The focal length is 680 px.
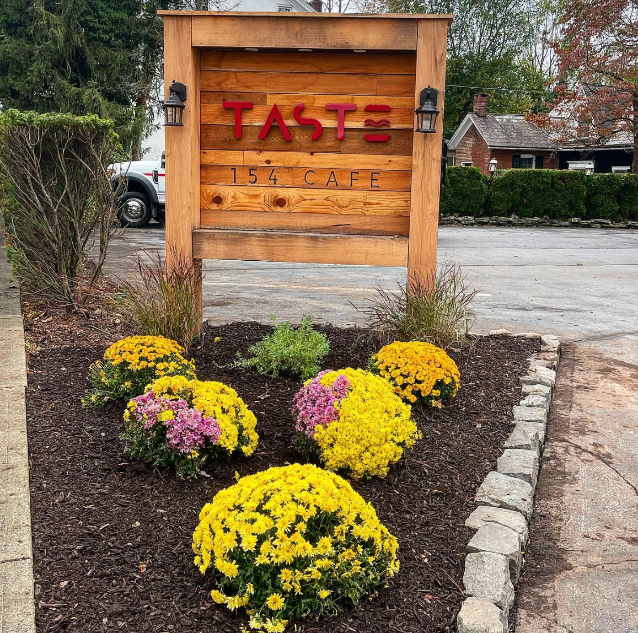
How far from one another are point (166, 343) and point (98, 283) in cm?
278

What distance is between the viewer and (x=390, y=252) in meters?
5.12

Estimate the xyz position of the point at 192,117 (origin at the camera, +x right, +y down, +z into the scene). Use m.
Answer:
(-0.95, -1.50, 5.13)

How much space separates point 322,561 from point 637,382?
3869 millimetres

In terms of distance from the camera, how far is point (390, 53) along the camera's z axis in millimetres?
5062

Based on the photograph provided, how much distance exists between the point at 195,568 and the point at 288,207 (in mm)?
3411

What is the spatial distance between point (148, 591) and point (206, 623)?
26 cm

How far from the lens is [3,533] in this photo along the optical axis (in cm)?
254

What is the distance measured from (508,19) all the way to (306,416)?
4625 centimetres

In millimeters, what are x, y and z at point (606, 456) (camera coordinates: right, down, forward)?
(1649, 804, 3884)

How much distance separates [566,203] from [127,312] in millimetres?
23082

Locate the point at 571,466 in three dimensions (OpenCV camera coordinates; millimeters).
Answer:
(1394, 830, 3744)

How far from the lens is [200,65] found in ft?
17.1

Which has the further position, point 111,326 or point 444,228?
point 444,228

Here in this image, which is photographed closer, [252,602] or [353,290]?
[252,602]

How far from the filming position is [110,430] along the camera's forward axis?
3534mm

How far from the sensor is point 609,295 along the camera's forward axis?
893 centimetres

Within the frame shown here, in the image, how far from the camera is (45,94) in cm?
2189

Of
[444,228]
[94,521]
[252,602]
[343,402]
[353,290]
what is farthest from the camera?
[444,228]

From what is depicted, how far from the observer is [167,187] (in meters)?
5.17

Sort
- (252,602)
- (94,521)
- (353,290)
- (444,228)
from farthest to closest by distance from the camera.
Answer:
(444,228) > (353,290) > (94,521) > (252,602)

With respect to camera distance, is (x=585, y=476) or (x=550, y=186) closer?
(x=585, y=476)

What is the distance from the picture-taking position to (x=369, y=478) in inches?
125
